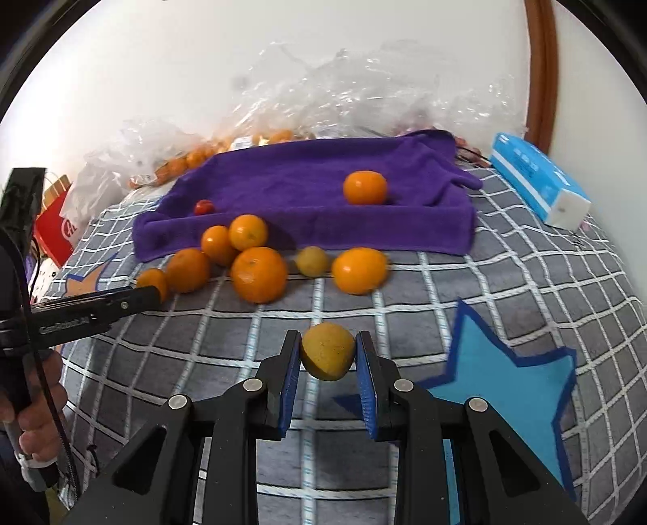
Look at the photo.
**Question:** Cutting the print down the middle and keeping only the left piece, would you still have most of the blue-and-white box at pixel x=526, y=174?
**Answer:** No.

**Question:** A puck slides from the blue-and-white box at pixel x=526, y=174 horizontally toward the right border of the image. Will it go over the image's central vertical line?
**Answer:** No.

